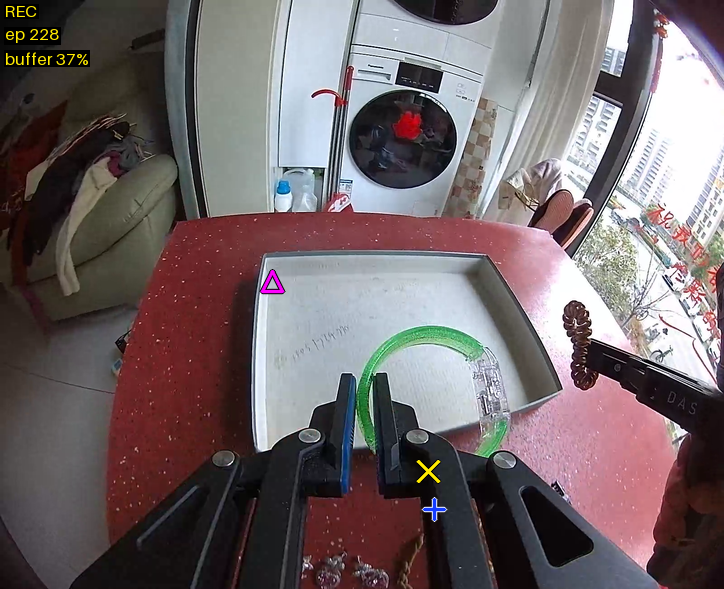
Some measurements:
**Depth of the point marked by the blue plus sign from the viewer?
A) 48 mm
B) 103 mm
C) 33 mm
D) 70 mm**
A)

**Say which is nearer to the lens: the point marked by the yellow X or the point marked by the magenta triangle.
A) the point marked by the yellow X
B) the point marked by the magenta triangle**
A)

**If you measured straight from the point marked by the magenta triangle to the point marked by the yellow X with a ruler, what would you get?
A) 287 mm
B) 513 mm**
A)

